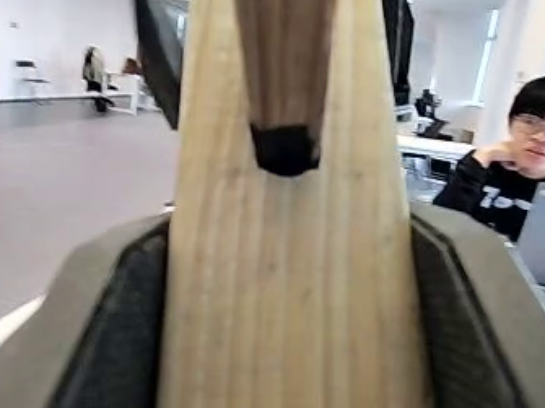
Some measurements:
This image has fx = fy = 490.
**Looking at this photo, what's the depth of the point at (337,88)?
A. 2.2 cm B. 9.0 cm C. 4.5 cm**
B. 9.0 cm

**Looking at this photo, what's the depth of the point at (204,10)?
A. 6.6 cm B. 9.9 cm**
B. 9.9 cm

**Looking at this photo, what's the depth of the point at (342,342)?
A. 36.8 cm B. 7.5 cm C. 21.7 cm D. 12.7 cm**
B. 7.5 cm

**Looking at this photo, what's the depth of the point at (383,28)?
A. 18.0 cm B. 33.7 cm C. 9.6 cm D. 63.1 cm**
C. 9.6 cm

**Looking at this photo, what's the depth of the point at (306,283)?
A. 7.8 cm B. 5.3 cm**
A. 7.8 cm

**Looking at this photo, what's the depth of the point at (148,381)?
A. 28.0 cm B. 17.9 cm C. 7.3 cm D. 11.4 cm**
C. 7.3 cm

